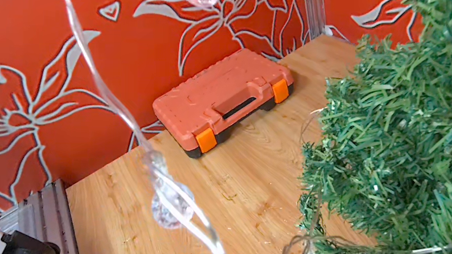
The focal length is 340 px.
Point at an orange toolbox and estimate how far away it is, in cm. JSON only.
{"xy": [247, 83], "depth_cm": 73.0}
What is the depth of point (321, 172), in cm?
25.3
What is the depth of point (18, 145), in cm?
67.9
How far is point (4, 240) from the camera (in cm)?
41.1
